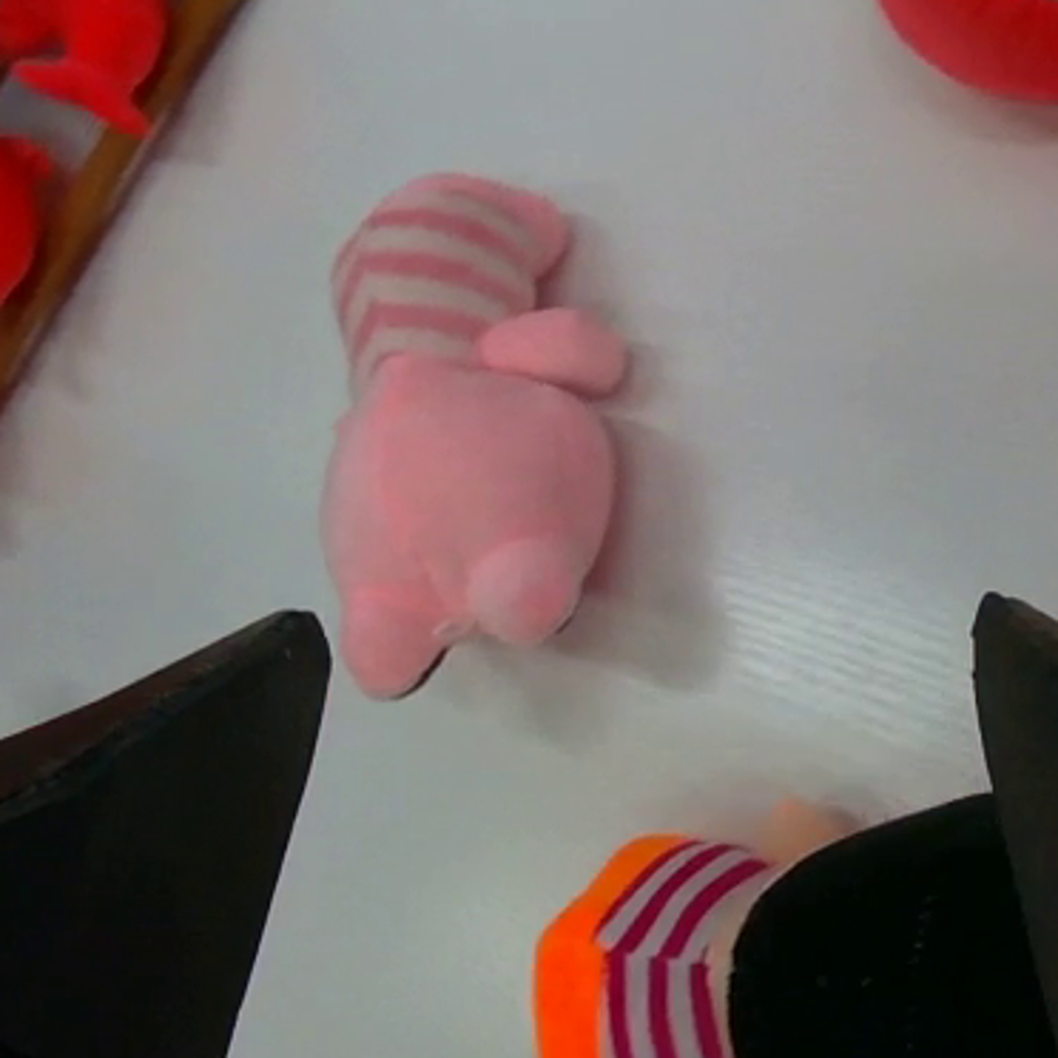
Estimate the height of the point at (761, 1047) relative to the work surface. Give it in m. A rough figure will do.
It's 0.08 metres up.
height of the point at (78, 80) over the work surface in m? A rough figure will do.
It's 0.07 metres up.
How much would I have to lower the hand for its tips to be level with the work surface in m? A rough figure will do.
The drop is 0.22 metres.
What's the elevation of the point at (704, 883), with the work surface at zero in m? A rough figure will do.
Its height is 0.06 metres.
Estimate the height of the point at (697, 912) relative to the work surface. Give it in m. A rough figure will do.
It's 0.07 metres up.
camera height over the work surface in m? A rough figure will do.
It's 0.35 metres up.
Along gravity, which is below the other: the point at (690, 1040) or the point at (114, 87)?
The point at (114, 87) is lower.
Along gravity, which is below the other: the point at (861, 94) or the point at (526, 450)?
It's the point at (861, 94).
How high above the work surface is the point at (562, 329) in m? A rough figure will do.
Its height is 0.04 metres.
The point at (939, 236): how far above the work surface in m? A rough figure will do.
It's 0.00 metres up.
